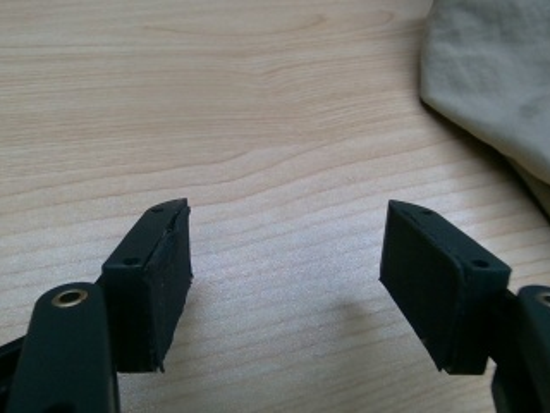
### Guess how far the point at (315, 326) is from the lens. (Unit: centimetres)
11.0 cm

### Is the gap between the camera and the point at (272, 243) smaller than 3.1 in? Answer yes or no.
No

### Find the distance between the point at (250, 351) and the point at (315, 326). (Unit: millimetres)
20 mm

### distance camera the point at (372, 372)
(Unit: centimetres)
10.4 cm

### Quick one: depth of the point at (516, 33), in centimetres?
16.0 cm

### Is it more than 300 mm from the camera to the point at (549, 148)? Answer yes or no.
No

